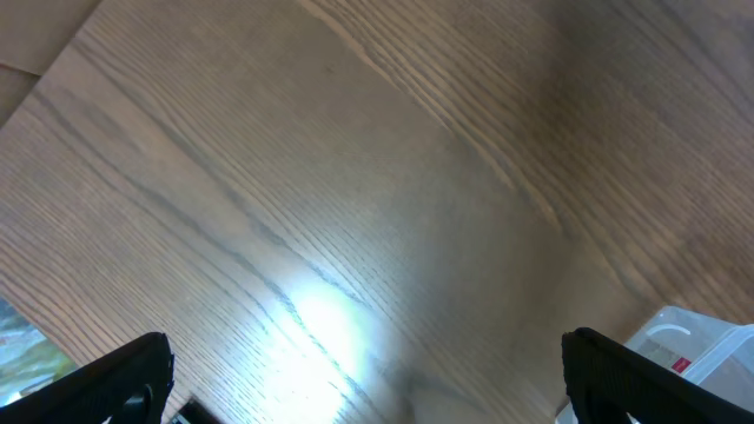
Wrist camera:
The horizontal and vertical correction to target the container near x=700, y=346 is 0.25 meters right and 0.15 meters down.
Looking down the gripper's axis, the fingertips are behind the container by 0.15 meters.
